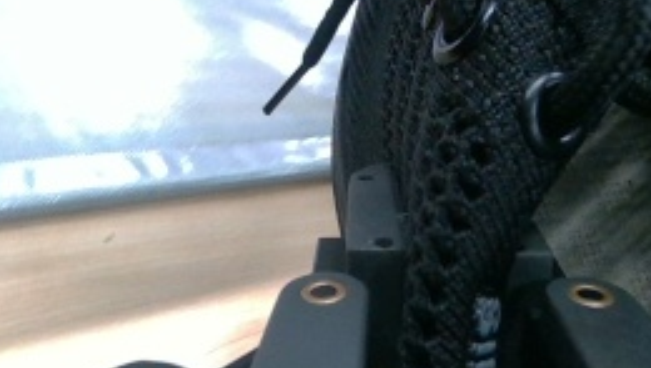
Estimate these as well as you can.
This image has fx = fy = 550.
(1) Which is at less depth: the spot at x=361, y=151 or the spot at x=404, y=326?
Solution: spot at x=404, y=326
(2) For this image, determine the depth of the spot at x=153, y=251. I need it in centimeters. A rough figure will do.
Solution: 23
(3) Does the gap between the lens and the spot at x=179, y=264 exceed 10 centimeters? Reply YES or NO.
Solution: YES.
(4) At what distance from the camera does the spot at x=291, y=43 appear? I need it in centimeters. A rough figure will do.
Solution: 37
